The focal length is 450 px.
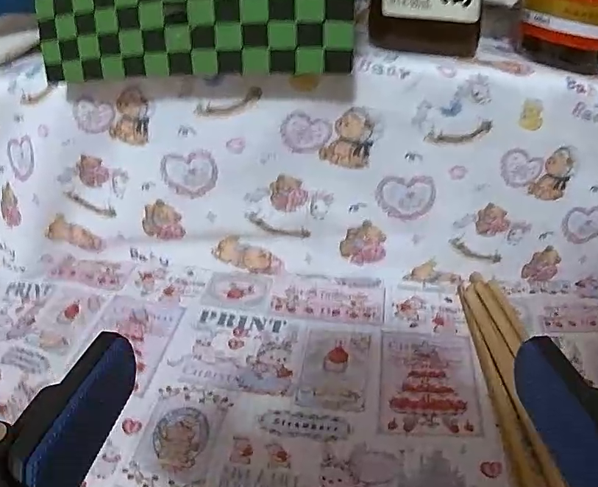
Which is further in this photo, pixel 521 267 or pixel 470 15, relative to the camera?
pixel 521 267

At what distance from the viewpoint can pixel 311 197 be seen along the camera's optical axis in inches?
10.66

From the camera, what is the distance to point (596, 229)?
26.4 cm

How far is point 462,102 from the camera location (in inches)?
8.92

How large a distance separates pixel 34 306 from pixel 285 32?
24.4 centimetres

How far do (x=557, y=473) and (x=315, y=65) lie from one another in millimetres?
228

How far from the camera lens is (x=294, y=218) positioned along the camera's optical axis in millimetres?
280

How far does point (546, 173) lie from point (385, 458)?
189mm

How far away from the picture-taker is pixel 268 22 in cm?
19.2

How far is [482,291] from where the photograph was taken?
28.2 cm

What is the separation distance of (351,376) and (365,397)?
0.050ft

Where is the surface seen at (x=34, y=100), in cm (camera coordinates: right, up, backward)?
(-17.2, 8.7, -24.4)

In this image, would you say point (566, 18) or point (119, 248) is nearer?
point (566, 18)

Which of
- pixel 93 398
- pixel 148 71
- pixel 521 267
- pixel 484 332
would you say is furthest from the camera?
pixel 521 267

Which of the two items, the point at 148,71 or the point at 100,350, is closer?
the point at 100,350

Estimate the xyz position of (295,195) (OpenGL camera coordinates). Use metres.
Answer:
(-0.002, 0.029, -0.271)

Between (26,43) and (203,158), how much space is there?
0.18 m

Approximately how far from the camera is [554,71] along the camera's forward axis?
0.740 feet

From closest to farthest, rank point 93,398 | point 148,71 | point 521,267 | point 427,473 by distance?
point 93,398 < point 427,473 < point 148,71 < point 521,267

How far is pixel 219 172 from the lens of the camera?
26.3 cm

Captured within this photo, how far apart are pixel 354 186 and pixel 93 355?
0.20m

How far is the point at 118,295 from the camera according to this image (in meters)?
0.29

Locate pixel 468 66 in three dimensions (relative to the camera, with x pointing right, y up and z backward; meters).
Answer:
(0.093, 0.096, -0.222)
